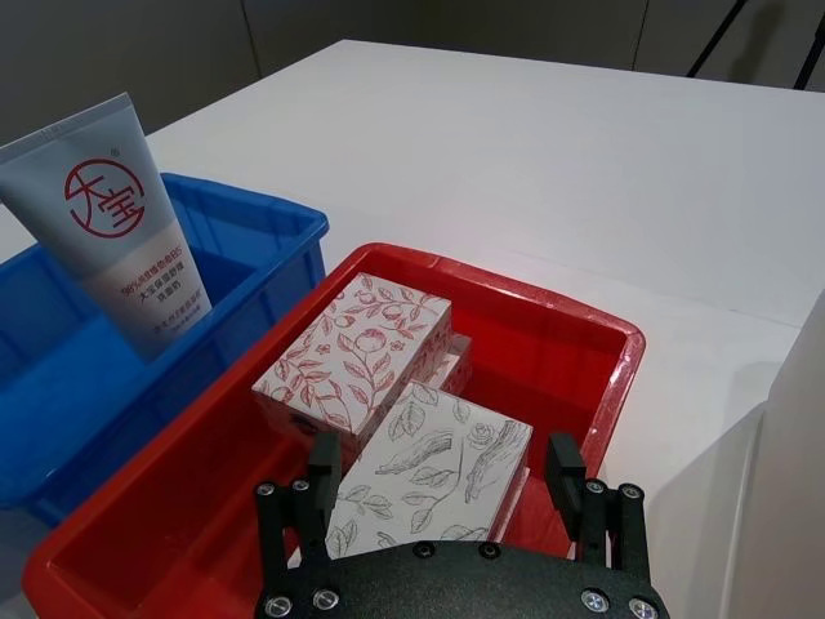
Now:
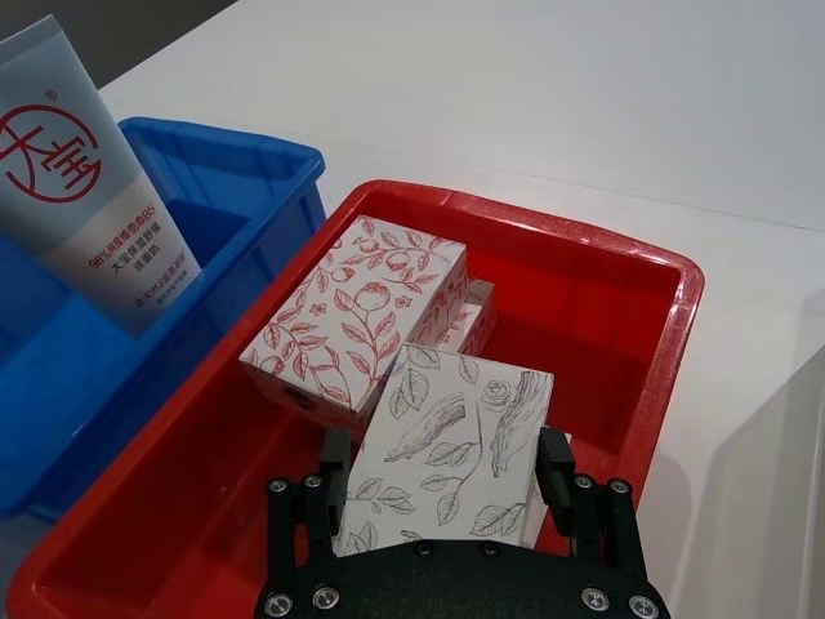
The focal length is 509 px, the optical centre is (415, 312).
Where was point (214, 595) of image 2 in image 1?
[196, 605]
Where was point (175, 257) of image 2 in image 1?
[192, 293]
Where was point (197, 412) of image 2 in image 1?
[203, 428]
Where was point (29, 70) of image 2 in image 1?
[104, 133]
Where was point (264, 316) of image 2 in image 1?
[271, 352]
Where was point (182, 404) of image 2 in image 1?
[191, 420]
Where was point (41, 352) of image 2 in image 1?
[49, 375]
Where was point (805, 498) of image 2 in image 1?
[729, 540]
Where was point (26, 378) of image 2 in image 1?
[31, 397]
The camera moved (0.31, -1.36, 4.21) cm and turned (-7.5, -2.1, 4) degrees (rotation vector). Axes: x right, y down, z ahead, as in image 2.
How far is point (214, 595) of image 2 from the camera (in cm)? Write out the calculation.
In image 1: (196, 605)
Lens distortion: small
Without the rotation = (196, 605) rotated by (7.5, 2.1, -4) degrees = (248, 531)
Shift in y = 531 − 595 = -64 px
Pixels from centre = 531 − 312 = 219 px
Depth = (focal length × move down − pixels from centre × move ahead) ÷ shift = (509 × (-1.36) − 219 × 4.21) ÷ (-64) = (-692.24 − 921.99) ÷ (-64) = -1614.23 ÷ (-64) = 25.2 cm
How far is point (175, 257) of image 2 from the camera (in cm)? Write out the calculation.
In image 1: (192, 293)
Lens distortion: small
Without the rotation = (192, 293) rotated by (7.5, 2.1, -4) degrees = (208, 241)
Shift in x = 208 − 175 = 33 px
Pixels from centre = 208 − 415 = -207 px
Depth = (focal length × move right − pixels from centre × move ahead) ÷ shift = (509 × 0.31 − (-207) × 4.21) ÷ 33 = (157.79 − (-871.47)) ÷ 33 = 1029.26 ÷ 33 = 31.2 cm
